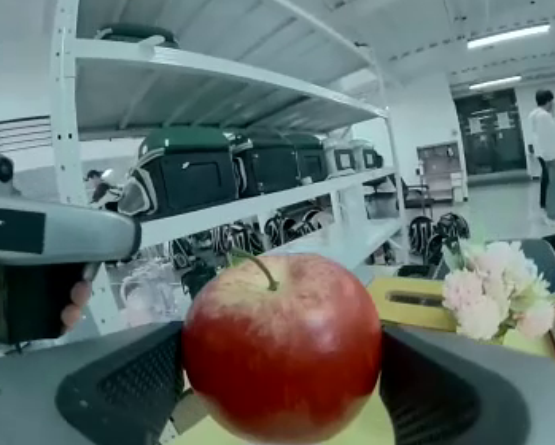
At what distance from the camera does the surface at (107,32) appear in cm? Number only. 51.2
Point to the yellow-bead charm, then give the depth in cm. not visible
